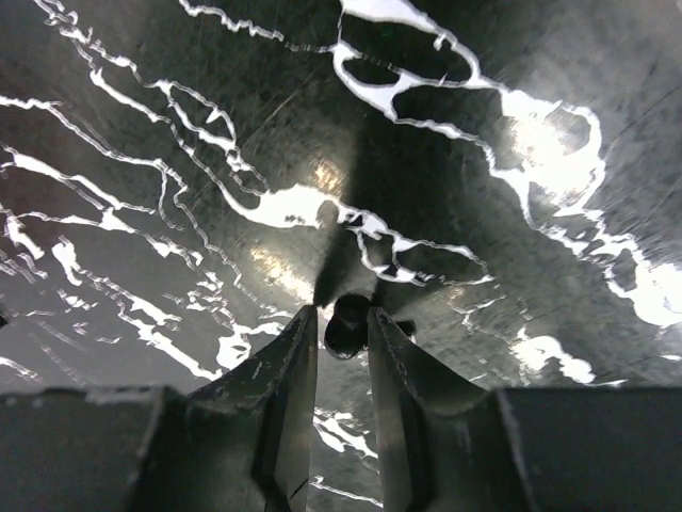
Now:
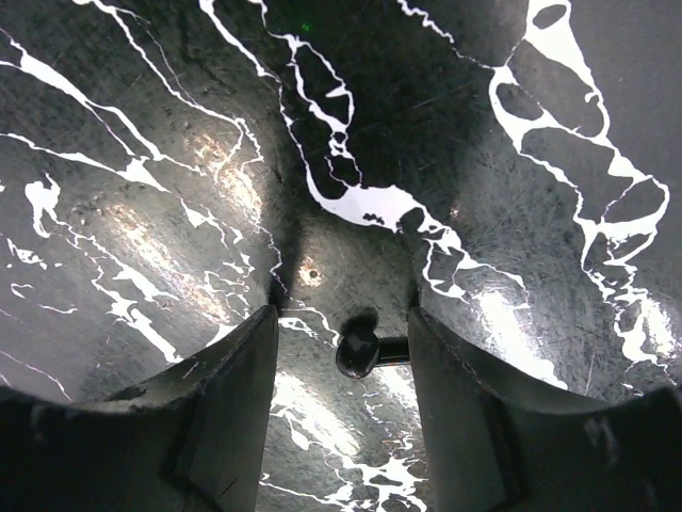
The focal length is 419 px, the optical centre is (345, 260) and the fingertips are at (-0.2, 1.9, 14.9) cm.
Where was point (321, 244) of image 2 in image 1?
[262, 253]
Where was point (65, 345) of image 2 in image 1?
[124, 368]
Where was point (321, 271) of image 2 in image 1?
[273, 277]
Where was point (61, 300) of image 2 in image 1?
[107, 332]
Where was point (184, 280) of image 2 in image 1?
[176, 303]
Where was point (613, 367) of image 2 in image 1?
[636, 336]
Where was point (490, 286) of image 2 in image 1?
[438, 263]
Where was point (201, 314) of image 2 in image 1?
[202, 330]
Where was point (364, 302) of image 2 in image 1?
[324, 299]
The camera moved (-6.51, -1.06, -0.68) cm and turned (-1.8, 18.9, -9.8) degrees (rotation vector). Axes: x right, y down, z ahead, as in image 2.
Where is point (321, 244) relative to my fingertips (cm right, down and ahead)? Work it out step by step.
Match in image 1: (262, 253)
Lens distortion: small
Corrected for the turn = (262, 253) rotated by (1.8, -18.9, 9.8) degrees = (107, 209)
Disparity in x = 107 − 321 = -214 px
Pixels from centre = 107 − 345 = -238 px
Depth = (focal length × move right − pixels from centre × move ahead) / disparity = (419 × (-6.51) − (-238) × (-0.68)) / (-214) = (-2727.69 − 161.84) / (-214) = -2889.53 / (-214) = 13.5 cm
Right of the camera = (x − centre x) × depth / focal length = (321 − 345) × 13.5 / 419 = -0.8 cm
Down from the camera = (y − centre y) × depth / focal length = (244 − 260) × 13.5 / 419 = -0.5 cm
Offset = (right, down, depth) − fingertips = (-0.8, -0.5, 13.5) − (-0.2, 1.9, 14.9) = (-0.6, -2.4, -1.4) cm
Between the fingers? no
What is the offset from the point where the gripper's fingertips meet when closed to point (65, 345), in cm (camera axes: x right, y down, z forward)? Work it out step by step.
Match in image 1: (124, 368)
Lens distortion: small
Corrected for the turn = (124, 368) rotated by (1.8, -18.9, 9.8) degrees = (-117, 319)
Disparity in x = -117 − 65 = -182 px
Pixels from centre = -117 − 345 = -462 px
Depth = (focal length × move right − pixels from centre × move ahead) / disparity = (419 × (-6.51) − (-462) × (-0.68)) / (-182) = (-2727.69 − 314.16) / (-182) = -3041.85 / (-182) = 16.7 cm
Right of the camera = (x − centre x) × depth / focal length = (65 − 345) × 16.7 / 419 = -11.2 cm
Down from the camera = (y − centre y) × depth / focal length = (345 − 260) × 16.7 / 419 = 3.4 cm
Offset = (right, down, depth) − fingertips = (-11.2, 3.4, 16.7) − (-0.2, 1.9, 14.9) = (-11.0, 1.5, 1.8) cm
Between the fingers? no
